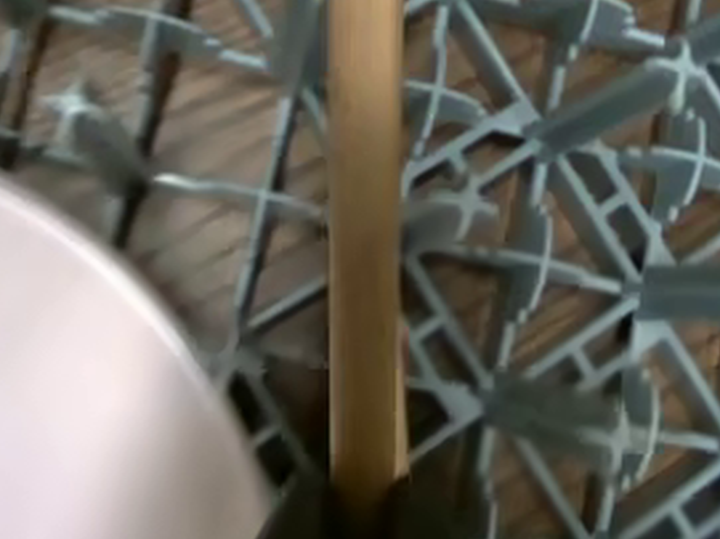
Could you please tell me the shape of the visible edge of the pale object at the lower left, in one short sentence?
Its visible edge is curved, like part of a circle.
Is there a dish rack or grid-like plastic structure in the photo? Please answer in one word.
Yes
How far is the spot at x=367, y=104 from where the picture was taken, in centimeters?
Around 8.2 cm.
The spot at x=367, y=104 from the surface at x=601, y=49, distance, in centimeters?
Around 20.0 cm.
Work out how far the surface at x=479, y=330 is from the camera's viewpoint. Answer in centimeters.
Around 24.8 cm.
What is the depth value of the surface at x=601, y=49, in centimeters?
Around 26.0 cm.
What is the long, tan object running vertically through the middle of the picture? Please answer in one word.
Stick
